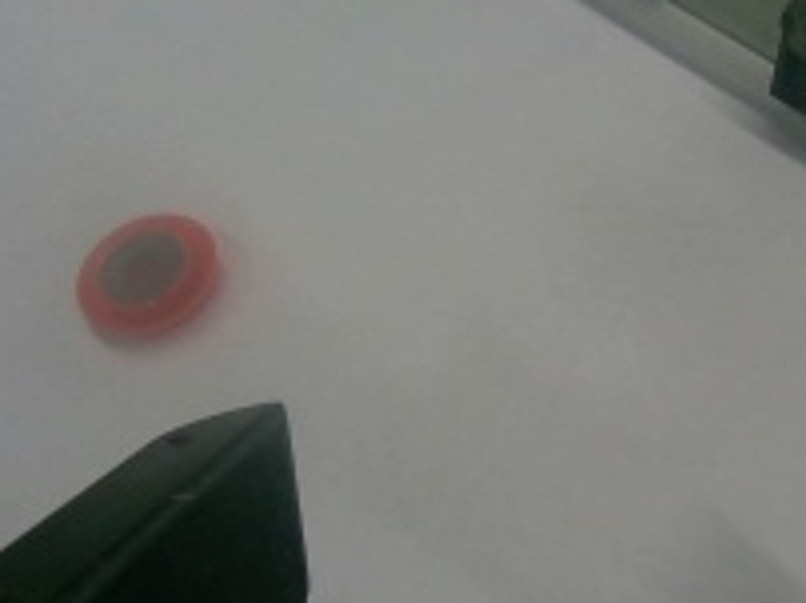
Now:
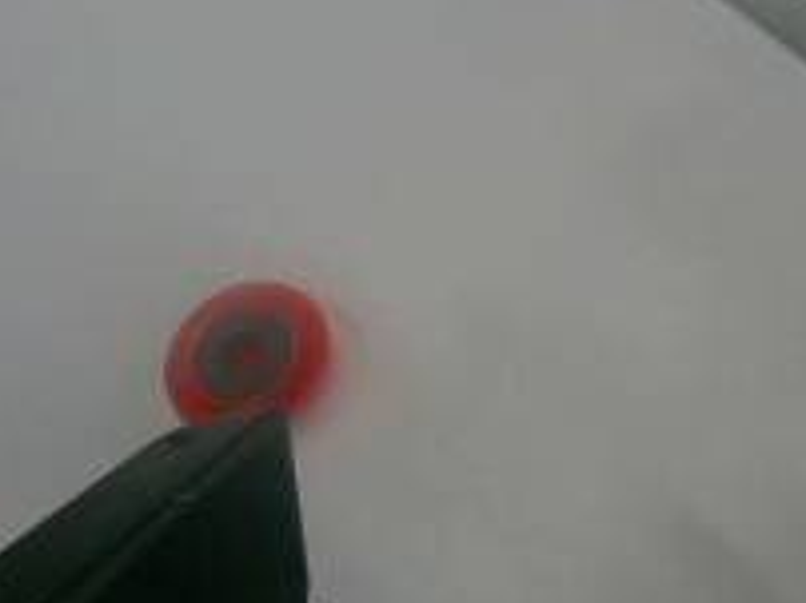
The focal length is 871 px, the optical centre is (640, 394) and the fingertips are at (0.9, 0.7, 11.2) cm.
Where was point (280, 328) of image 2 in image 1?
[177, 251]
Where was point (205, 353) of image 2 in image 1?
[112, 271]
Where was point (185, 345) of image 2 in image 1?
[96, 267]
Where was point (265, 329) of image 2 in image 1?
[164, 251]
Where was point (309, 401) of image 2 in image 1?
[200, 310]
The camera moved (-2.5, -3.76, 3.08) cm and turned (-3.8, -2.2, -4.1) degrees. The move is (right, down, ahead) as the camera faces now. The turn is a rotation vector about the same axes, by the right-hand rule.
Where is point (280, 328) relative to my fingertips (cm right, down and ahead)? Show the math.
In image 1: (177, 251)
Lens distortion: small
Corrected for the turn = (177, 251) rotated by (3.8, 2.2, 4.1) degrees = (226, 163)
Parallax in y = 163 − 328 = -165 px
Pixels from centre = 163 − 394 = -231 px
Depth = (focal length × move down − pixels from centre × move ahead) / parallax = (871 × (-3.76) − (-231) × 3.08) / (-165) = (-3274.96 − (-711.48)) / (-165) = -2563.48 / (-165) = 15.5 cm
Right of the camera = (x − centre x) × depth / focal length = (280 − 640) × 15.5 / 871 = -6.4 cm
Down from the camera = (y − centre y) × depth / focal length = (328 − 394) × 15.5 / 871 = -1.2 cm
From the fingertips = (right, down, depth) − fingertips = (-6.4, -1.2, 15.5) − (0.9, 0.7, 11.2) = (-7.3, -1.9, 4.3) cm
Between the fingers? no
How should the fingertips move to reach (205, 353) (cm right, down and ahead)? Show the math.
In image 1: (112, 271)
Lens distortion: small
Corrected for the turn = (112, 271) rotated by (3.8, 2.2, 4.1) degrees = (162, 179)
Parallax in y = 179 − 353 = -174 px
Pixels from centre = 179 − 394 = -215 px
Depth = (focal length × move down − pixels from centre × move ahead) / parallax = (871 × (-3.76) − (-215) × 3.08) / (-174) = (-3274.96 − (-662.2)) / (-174) = -2612.76 / (-174) = 15.0 cm
Right of the camera = (x − centre x) × depth / focal length = (205 − 640) × 15.0 / 871 = -7.5 cm
Down from the camera = (y − centre y) × depth / focal length = (353 − 394) × 15.0 / 871 = -0.7 cm
From the fingertips = (right, down, depth) − fingertips = (-7.5, -0.7, 15.0) − (0.9, 0.7, 11.2) = (-8.4, -1.4, 3.8) cm
Between the fingers? no
